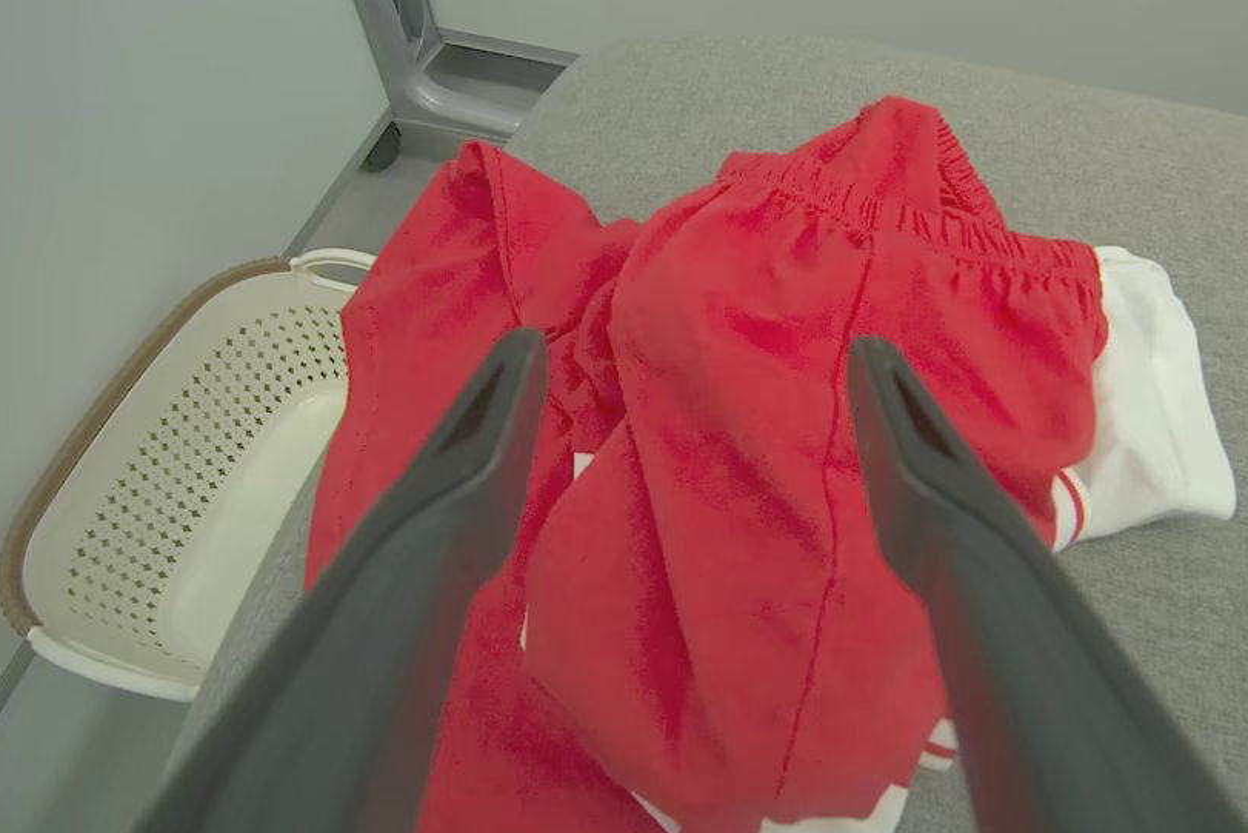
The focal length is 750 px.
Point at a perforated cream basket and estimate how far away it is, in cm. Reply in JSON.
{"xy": [163, 495], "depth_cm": 53.1}
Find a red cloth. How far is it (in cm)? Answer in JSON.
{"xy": [717, 687], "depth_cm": 13.6}
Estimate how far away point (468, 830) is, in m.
0.187
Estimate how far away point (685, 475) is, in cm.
16.7
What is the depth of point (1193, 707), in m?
0.218
